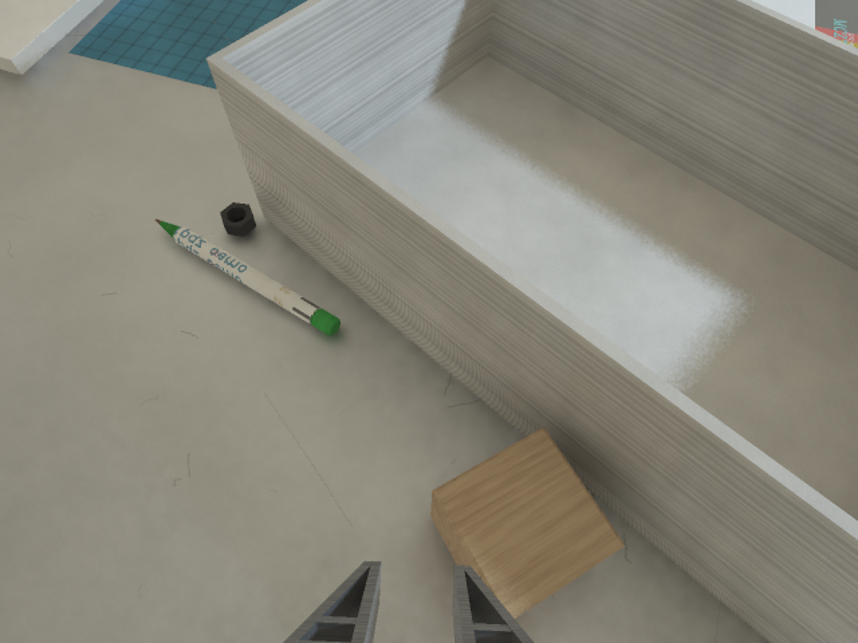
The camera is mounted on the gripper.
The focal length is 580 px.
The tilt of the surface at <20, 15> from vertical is 90°.
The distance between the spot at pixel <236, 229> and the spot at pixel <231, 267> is 2.7 centimetres.
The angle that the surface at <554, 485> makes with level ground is 0°.
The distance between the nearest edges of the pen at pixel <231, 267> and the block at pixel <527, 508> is 9.8 centimetres.
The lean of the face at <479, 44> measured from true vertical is 0°.
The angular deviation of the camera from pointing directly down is 29°.
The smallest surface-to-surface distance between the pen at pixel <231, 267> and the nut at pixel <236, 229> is 1.1 centimetres.
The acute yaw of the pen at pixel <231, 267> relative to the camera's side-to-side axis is 33°.
